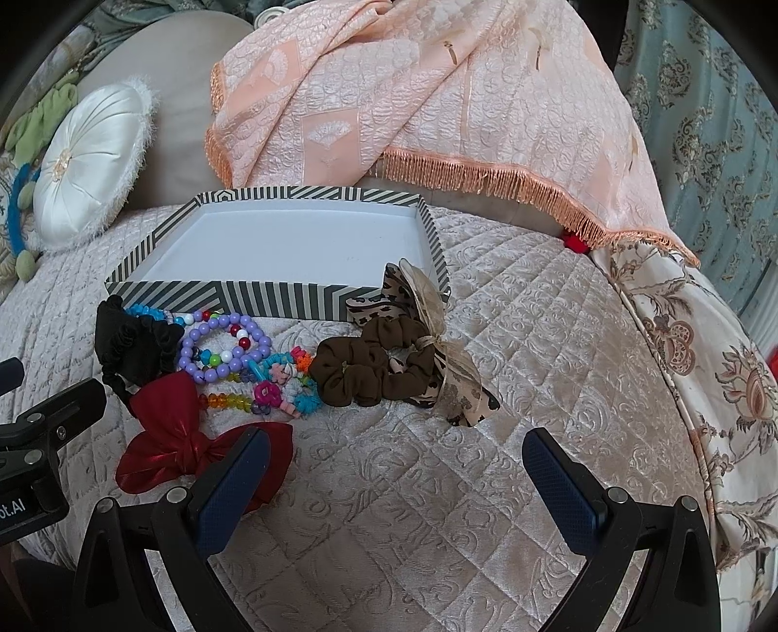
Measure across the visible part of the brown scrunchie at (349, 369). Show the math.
Real span ≈ 7.7 cm
Edge pixels: (309, 374), (434, 349)
Apparent span = √((434 - 309)² + (374 - 349)²) = 127 px
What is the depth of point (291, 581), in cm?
10.4
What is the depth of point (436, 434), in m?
0.177
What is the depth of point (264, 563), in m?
0.107
